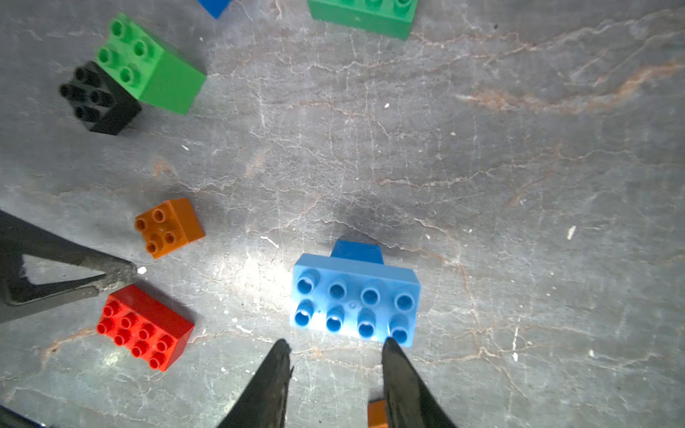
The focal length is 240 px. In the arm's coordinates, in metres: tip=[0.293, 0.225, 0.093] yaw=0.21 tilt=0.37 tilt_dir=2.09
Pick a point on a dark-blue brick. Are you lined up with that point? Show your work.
Dark-blue brick: pixel (357, 251)
Spot straight below the gripper: (342, 317)
Gap right in the image ~ 0.005 m
Gap up in the image ~ 0.020 m
Image right, in the arm's axes = (cos(yaw), sin(yaw)) = (cos(0.21), sin(0.21)) = (0.978, 0.208)
Image up, in the arm's axes = (-sin(yaw), cos(yaw)) = (-0.208, 0.978)
Move = gap right * image right + gap up * image up = 0.005 * (0.978, 0.208) + 0.020 * (-0.208, 0.978) = (0.001, 0.021) m
New position = tip + move = (0.293, 0.225) + (0.001, 0.021) = (0.294, 0.246) m
Distance to move = sqrt(0.001**2 + 0.021**2) = 0.021 m
Lined up (within 0.02 m)? 0.021 >= 0.02, so no
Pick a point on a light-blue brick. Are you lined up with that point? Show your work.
Light-blue brick: pixel (353, 299)
Spot straight below the gripper: (342, 317)
Gap right in the image ~ 0.005 m
Gap up in the image ~ 0.008 m
Image right, in the arm's axes = (cos(yaw), sin(yaw)) = (cos(0.21), sin(0.21)) = (0.978, 0.208)
Image up, in the arm's axes = (-sin(yaw), cos(yaw)) = (-0.208, 0.978)
Move = gap right * image right + gap up * image up = 0.005 * (0.978, 0.208) + 0.008 * (-0.208, 0.978) = (0.003, 0.009) m
New position = tip + move = (0.293, 0.225) + (0.003, 0.009) = (0.296, 0.234) m
Distance to move = sqrt(0.003**2 + 0.009**2) = 0.009 m
Lined up (within 0.02 m)? 0.009 < 0.02, so yes
